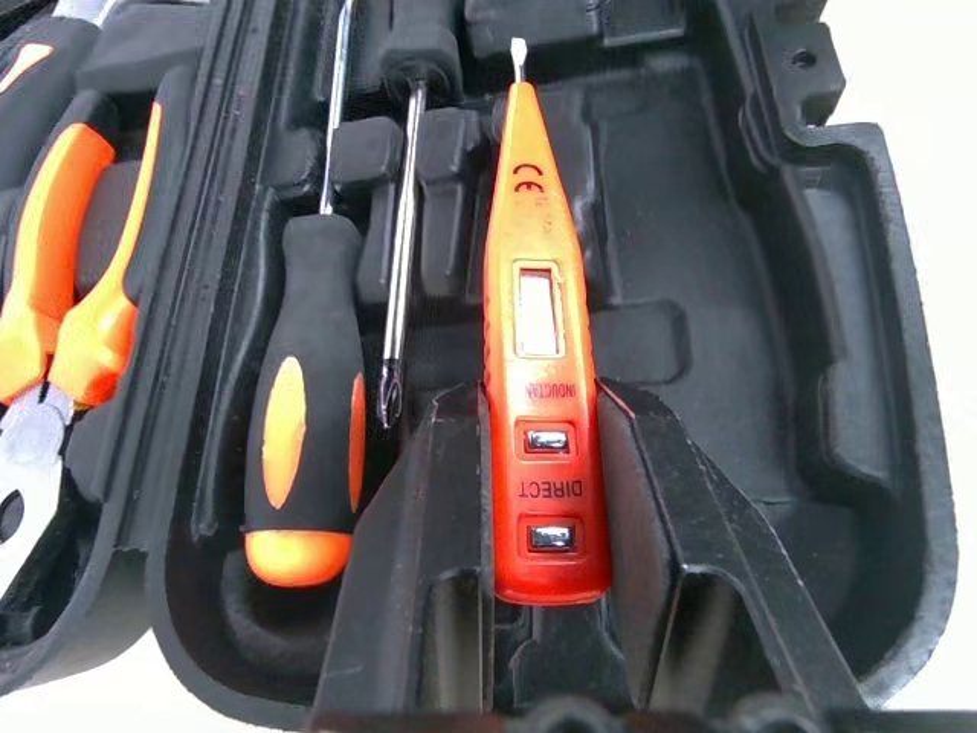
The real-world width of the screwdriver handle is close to 0.9 inches.
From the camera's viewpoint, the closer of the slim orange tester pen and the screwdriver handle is the slim orange tester pen.
